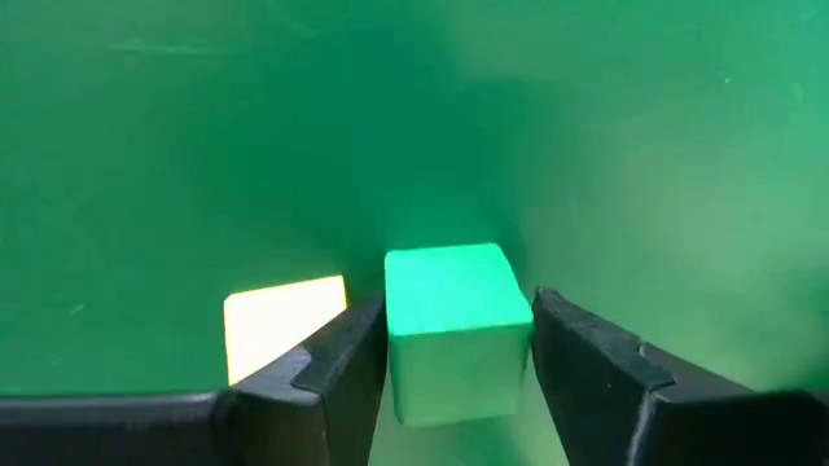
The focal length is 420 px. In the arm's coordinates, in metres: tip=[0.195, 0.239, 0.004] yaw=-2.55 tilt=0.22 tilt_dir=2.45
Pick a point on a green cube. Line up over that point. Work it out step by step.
Green cube: pixel (456, 322)
Going straight down, the gripper lands at: (463, 304)
Gap right in the image ≈ -0.005 m
Gap up in the image ≈ 0.009 m (measured in the arm's xy plane; from this camera angle, the point appears below the landing spot)
Image right, in the arm's axes = (cos(yaw), sin(yaw)) = (cos(-2.55), sin(-2.55)) = (-0.830, -0.558)
Image up, in the arm's axes = (-sin(yaw), cos(yaw)) = (0.558, -0.830)
Move = gap right · image right + gap up · image up = -0.005 · (-0.830, -0.558) + 0.009 · (0.558, -0.830) = (0.009, -0.005) m
Target = tip + move = (0.195, 0.239) + (0.009, -0.005) = (0.204, 0.234) m
Length of the move = √(0.009² + (-0.005)²) = 0.010 m
Lined up to begin with (within 0.02 m)? 0.010 < 0.02, so yes
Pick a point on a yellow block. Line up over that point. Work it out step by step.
Yellow block: pixel (285, 322)
Going straight down, the gripper lands at: (463, 304)
Gap right in the image ≈ -0.047 m
Gap up in the image ≈ -0.003 m
Image right, in the arm's axes = (cos(yaw), sin(yaw)) = (cos(-2.55), sin(-2.55)) = (-0.830, -0.558)
Image up, in the arm's axes = (-sin(yaw), cos(yaw)) = (0.558, -0.830)
Move = gap right · image right + gap up · image up = -0.047 · (-0.830, -0.558) + (-0.003) · (0.558, -0.830) = (0.037, 0.029) m
Target = tip + move = (0.195, 0.239) + (0.037, 0.029) = (0.232, 0.268) m
Length of the move = √(0.037² + 0.029²) = 0.047 m
Lined up to begin with (within 0.02 m)? 0.047 ≥ 0.02, so no
